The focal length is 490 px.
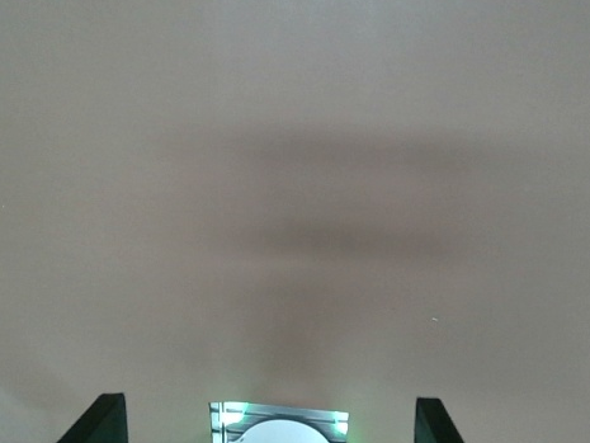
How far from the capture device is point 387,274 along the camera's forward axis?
594mm

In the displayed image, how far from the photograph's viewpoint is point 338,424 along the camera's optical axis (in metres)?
0.69

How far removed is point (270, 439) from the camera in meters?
0.66

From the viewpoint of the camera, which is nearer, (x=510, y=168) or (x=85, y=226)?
(x=510, y=168)

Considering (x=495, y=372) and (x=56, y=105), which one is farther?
(x=495, y=372)

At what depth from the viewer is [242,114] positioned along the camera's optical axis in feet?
1.78

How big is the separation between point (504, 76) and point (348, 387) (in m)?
0.43

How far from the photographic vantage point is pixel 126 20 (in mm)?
521

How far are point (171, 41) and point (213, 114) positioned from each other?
0.09 m

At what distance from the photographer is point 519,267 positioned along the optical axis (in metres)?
0.57

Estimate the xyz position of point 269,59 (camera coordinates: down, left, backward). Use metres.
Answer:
(-0.171, 0.026, -0.520)

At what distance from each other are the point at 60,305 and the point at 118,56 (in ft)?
1.12

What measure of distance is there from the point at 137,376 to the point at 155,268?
178mm

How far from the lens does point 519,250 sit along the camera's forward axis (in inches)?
22.23

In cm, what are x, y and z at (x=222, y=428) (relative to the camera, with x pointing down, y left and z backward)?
(30.1, 10.5, -71.1)

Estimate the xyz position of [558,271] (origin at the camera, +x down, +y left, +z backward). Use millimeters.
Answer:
(58, -312, -568)

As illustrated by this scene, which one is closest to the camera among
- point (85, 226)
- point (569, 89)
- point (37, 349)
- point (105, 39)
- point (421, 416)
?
point (421, 416)

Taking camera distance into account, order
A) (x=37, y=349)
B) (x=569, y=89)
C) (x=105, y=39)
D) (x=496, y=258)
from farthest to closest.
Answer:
(x=37, y=349), (x=496, y=258), (x=105, y=39), (x=569, y=89)

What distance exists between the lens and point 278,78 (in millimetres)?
526

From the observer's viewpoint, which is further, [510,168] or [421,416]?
[510,168]

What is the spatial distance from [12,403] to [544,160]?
801 mm

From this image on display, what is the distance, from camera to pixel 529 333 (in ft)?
1.97

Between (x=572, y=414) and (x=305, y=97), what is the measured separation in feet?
1.78
